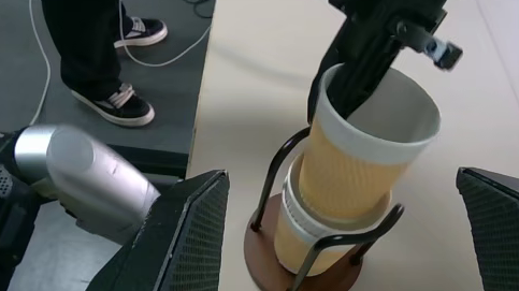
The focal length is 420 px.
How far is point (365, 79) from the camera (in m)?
0.232
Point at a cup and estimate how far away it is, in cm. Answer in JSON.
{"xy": [358, 157], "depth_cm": 21.6}
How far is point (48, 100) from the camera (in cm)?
120.5
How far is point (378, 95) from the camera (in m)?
0.248
